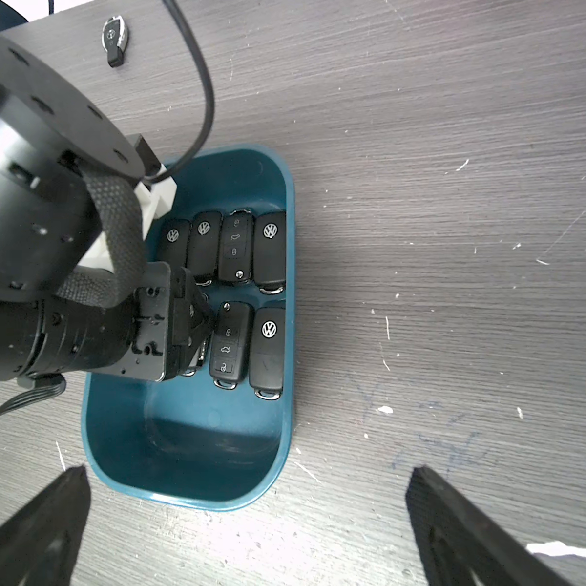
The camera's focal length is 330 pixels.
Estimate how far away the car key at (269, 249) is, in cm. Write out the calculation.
True span ~ 6.5 cm
Opposite edges: (269, 213), (269, 294)
Apparent span = 294 - 213 = 81 px
Depth = focal length * true span / apparent span = 330 * 6.5 / 81 = 26.5 cm
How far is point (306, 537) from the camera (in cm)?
24.1
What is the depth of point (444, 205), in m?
0.261
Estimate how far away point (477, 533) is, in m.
0.067
